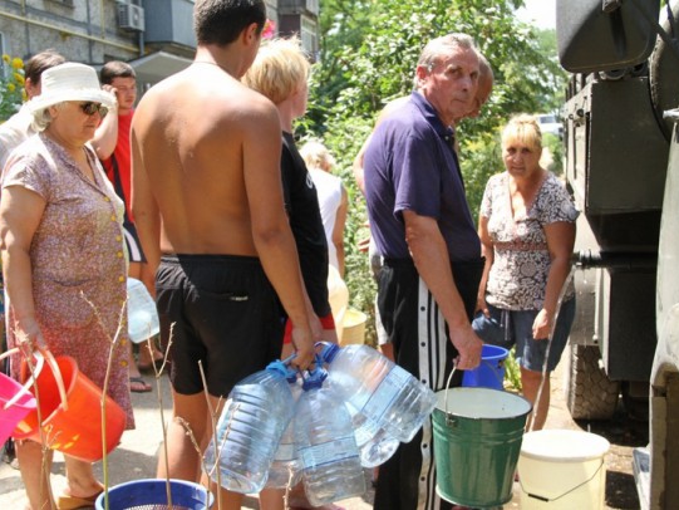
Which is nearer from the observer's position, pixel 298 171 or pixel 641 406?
pixel 298 171

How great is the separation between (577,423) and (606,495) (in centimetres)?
102

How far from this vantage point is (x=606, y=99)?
3152 mm

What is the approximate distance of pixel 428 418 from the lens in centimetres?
324

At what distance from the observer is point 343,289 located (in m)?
4.82

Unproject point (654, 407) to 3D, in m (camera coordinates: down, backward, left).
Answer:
(0.40, -2.14, -0.83)

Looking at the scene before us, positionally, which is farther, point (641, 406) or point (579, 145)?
point (641, 406)

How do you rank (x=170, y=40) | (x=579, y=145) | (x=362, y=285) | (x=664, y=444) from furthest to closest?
(x=170, y=40), (x=362, y=285), (x=579, y=145), (x=664, y=444)

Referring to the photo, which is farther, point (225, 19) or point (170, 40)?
point (170, 40)

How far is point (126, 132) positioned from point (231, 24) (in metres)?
3.19

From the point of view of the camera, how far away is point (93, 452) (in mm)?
2750

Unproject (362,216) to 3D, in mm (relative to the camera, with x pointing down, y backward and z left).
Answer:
(-322, -6888, -190)

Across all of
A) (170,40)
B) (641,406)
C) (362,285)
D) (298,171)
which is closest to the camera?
(298,171)

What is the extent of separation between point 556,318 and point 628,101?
1.25 meters

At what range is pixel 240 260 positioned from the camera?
104 inches

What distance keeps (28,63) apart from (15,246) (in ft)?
6.02

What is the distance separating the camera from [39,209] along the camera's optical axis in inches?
122

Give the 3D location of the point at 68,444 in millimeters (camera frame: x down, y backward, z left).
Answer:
(616, -2685, 884)

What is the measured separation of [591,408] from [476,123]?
182 inches

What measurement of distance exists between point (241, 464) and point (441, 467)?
2.58ft

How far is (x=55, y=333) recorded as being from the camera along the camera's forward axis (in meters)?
3.21

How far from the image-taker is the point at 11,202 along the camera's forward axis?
306cm

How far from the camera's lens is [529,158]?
415 centimetres
